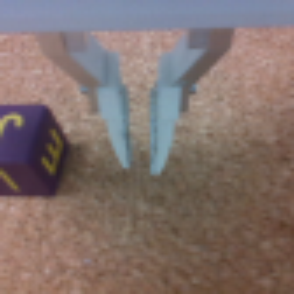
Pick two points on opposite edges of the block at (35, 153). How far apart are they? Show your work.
Actual size ~ 4.5 cm
Edge pixels: (35, 106), (35, 194)
Size in pixels = 194 - 106 = 88 px
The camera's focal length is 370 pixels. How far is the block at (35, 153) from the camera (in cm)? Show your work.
Distance from the camera = focal length * actual size / size in pixels = 370 * 4.5 / 88 = 18.9 cm
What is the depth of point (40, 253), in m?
0.180
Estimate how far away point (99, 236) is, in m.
0.180
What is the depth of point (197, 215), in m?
0.180
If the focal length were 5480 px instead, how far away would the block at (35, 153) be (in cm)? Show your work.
Distance from the camera = focal length * actual size / size in pixels = 5480 * 4.5 / 88 = 280.2 cm
